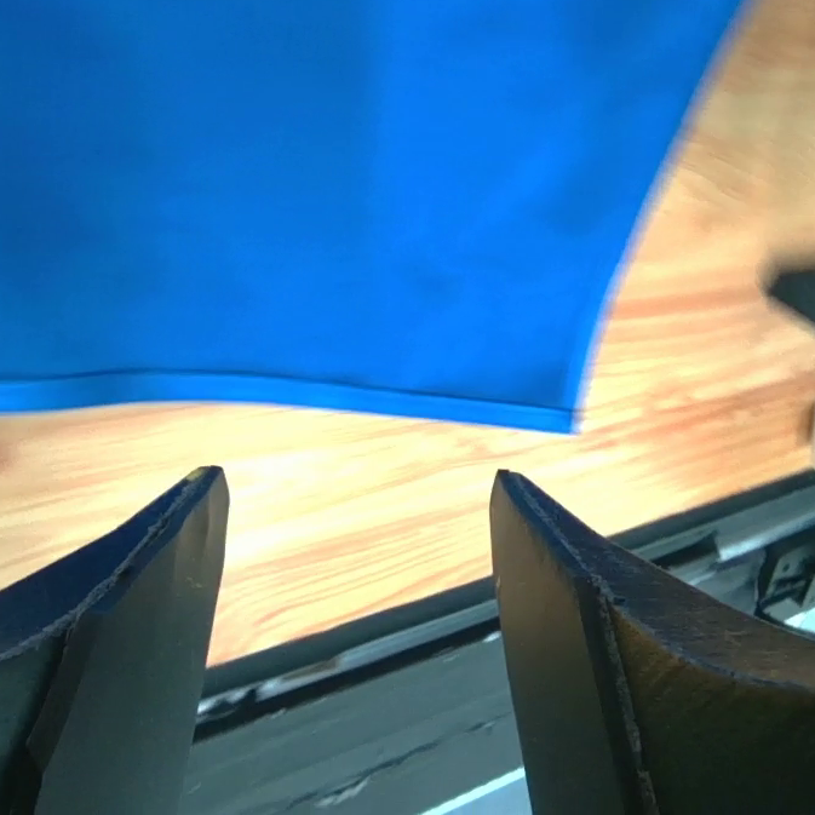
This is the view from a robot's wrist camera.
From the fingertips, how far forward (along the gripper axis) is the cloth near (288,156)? 0.116 m
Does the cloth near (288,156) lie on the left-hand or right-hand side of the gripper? Left
